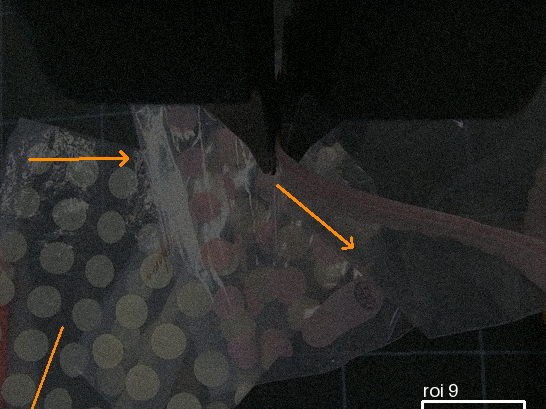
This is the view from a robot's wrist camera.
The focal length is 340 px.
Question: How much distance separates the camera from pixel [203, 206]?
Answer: 281 millimetres

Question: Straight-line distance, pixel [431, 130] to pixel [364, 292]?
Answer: 146 millimetres

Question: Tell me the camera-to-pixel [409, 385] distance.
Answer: 266 millimetres

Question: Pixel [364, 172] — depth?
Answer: 282 millimetres

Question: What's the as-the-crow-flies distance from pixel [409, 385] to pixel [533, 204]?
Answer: 178 millimetres

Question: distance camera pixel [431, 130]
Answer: 278 millimetres

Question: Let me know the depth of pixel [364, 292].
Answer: 271 millimetres

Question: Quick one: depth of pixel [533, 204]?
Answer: 267 millimetres

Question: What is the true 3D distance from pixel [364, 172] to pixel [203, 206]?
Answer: 138 millimetres

